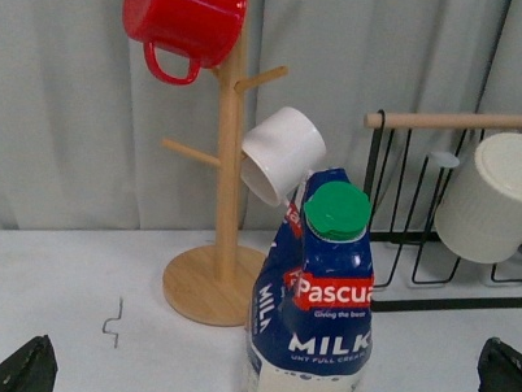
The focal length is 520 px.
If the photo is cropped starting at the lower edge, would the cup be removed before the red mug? Yes
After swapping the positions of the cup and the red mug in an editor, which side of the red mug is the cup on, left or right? Left
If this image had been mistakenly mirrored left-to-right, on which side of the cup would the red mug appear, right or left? Right
